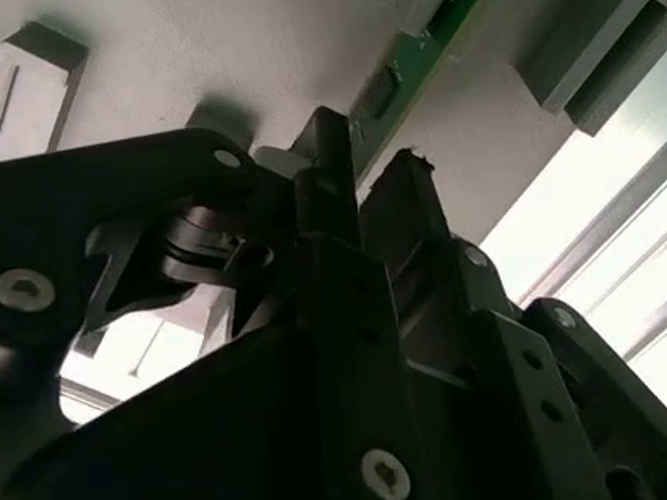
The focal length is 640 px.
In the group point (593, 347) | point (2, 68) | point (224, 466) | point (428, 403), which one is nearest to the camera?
point (224, 466)

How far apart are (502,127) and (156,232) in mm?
102

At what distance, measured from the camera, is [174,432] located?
6.7 centimetres

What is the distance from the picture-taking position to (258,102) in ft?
0.539

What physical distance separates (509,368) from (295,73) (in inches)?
3.90

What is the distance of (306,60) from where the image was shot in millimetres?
158

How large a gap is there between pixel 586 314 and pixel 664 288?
2.5cm

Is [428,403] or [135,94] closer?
[428,403]

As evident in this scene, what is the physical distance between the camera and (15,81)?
6.01 inches

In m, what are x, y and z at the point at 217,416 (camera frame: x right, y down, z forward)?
(-0.013, 0.018, 0.071)

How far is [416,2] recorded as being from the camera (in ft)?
0.421

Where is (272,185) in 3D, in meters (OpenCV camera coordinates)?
(-0.011, -0.012, 0.116)

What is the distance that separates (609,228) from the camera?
194mm

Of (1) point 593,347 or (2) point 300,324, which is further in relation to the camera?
(1) point 593,347

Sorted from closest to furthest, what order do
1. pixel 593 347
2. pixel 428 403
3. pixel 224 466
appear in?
pixel 224 466 → pixel 428 403 → pixel 593 347

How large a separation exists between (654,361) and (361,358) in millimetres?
183

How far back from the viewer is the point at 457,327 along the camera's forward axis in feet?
0.342

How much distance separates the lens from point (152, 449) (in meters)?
0.065

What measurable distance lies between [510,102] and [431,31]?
0.124 ft

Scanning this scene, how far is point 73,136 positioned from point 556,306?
0.130 metres

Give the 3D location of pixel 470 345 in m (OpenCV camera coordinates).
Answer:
(0.021, 0.014, 0.099)

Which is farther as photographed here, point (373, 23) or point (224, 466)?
point (373, 23)

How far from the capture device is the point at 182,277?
105 millimetres
